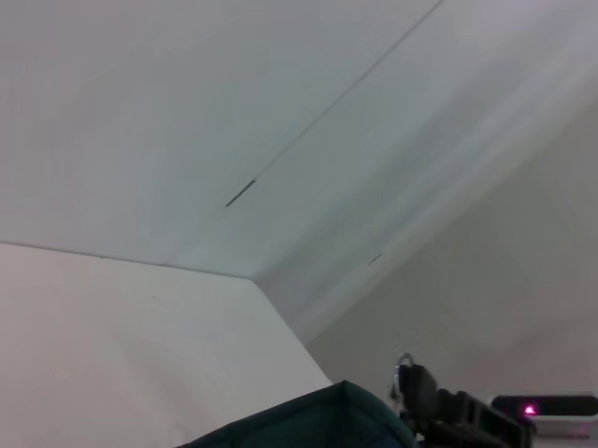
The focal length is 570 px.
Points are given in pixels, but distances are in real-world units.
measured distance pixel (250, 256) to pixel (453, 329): 89 centimeters
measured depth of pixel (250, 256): 77 centimeters
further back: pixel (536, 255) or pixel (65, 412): pixel (536, 255)
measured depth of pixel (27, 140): 36 centimeters
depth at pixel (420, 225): 126 centimeters
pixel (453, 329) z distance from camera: 148 centimeters
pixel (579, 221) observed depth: 144 centimeters
